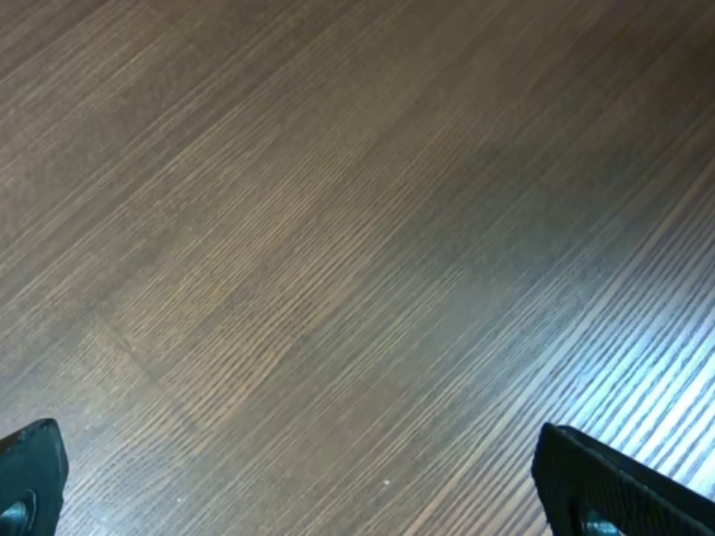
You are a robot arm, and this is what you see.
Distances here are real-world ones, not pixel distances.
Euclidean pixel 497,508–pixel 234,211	0.239 m
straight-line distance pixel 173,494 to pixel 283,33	0.304 m
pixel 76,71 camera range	0.310 m
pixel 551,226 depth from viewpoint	0.330 m
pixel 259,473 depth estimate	0.281 m
